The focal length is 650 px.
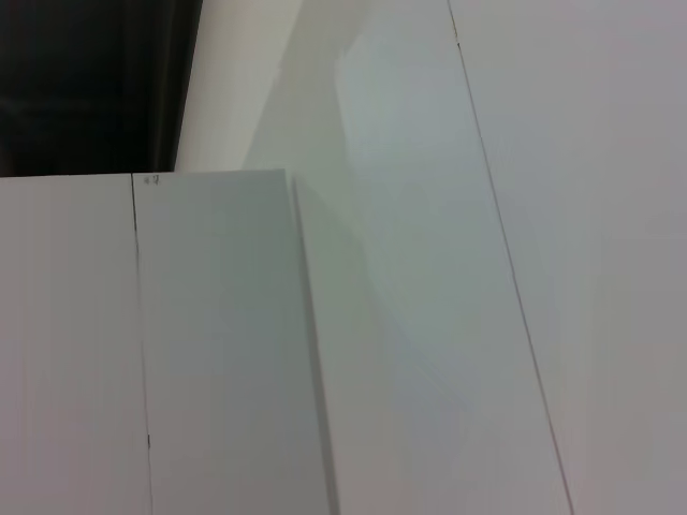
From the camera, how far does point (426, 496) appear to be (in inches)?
34.82

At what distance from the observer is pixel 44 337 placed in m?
1.341

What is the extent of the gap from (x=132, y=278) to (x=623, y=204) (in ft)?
3.609

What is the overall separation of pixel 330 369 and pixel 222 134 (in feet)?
3.860

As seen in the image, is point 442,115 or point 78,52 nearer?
point 442,115

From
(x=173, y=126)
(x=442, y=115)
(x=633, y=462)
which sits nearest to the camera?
(x=633, y=462)

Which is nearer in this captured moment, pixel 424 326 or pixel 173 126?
pixel 424 326

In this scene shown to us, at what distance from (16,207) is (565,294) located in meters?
1.238

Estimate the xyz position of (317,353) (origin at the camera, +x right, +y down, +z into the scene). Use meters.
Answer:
(-0.070, 0.196, 1.349)

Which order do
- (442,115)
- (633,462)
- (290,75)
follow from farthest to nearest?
1. (290,75)
2. (442,115)
3. (633,462)

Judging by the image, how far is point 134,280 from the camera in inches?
54.86

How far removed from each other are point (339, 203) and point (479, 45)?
0.481 m

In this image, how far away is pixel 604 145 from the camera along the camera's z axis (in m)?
0.558

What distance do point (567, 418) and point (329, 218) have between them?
2.245ft

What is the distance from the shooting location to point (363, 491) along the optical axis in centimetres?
110.0

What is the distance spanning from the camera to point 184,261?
55.63 inches

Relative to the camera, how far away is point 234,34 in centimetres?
193.5

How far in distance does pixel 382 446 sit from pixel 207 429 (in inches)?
17.43

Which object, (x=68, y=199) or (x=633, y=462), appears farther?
(x=68, y=199)

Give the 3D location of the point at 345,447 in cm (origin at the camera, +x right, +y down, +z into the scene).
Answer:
(-1.0, 34.2, 118.0)

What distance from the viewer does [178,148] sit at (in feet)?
10.933

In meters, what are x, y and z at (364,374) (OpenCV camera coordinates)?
(0.023, 0.192, 1.076)

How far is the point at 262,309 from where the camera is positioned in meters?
1.384
